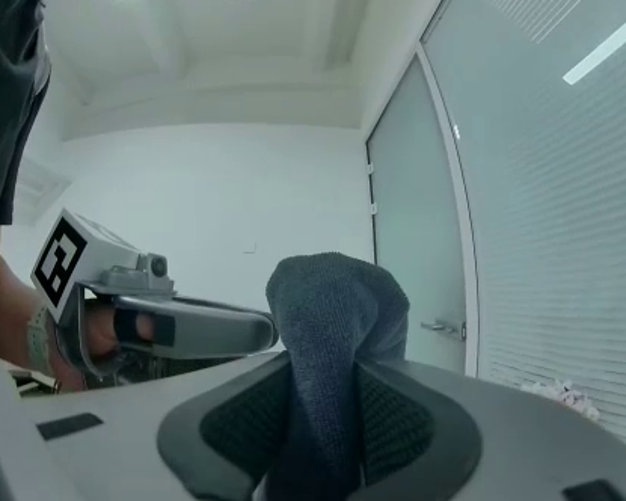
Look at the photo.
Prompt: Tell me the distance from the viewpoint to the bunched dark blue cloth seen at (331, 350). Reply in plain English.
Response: Maybe 0.3 feet.

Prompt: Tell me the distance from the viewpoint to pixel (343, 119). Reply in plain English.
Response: Maybe 5.8 feet.

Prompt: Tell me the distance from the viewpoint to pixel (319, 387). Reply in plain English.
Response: Maybe 0.3 feet.

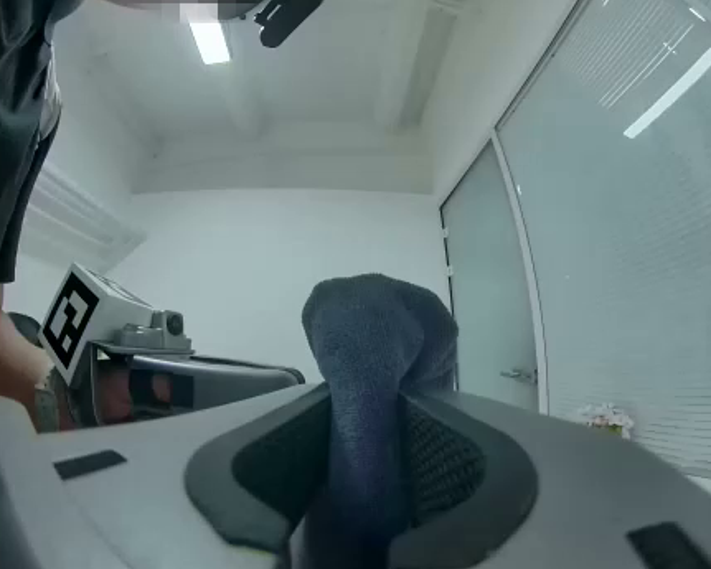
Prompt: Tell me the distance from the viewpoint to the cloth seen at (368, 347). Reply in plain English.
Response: Maybe 0.3 feet.

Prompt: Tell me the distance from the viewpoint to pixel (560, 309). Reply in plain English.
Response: Maybe 2.8 feet.

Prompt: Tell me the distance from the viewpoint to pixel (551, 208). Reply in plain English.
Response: Maybe 2.8 feet.

